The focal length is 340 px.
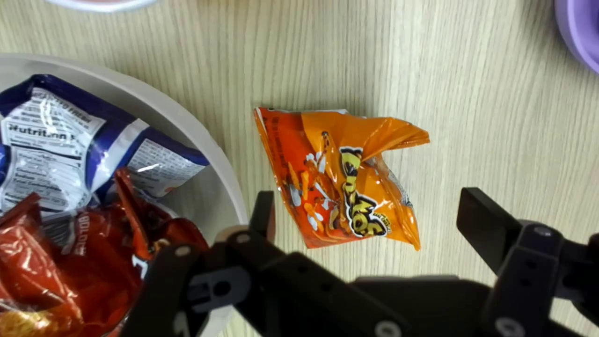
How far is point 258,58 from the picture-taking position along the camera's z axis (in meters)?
0.23

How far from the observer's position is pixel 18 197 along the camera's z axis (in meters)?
0.21

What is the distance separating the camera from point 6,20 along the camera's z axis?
0.735 ft

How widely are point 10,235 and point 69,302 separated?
0.04 meters

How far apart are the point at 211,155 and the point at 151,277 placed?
0.08m

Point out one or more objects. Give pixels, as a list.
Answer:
- white translucent bowl [206, 135]

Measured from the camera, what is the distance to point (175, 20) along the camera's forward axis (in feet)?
0.74

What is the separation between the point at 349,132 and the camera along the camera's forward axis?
199mm

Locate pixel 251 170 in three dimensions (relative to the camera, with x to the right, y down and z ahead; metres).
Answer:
(-0.039, 0.005, 0.263)

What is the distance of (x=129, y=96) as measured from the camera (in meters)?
0.23

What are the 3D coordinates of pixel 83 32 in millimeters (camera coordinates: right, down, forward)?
(-146, -88, 227)

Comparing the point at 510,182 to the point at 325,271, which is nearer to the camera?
the point at 325,271

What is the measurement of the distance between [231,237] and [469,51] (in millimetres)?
209

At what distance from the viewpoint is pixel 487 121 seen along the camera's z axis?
0.826 ft

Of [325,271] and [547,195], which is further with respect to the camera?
[547,195]

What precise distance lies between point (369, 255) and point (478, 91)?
0.15m

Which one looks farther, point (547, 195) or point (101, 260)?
point (547, 195)

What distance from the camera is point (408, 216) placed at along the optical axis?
0.721 ft
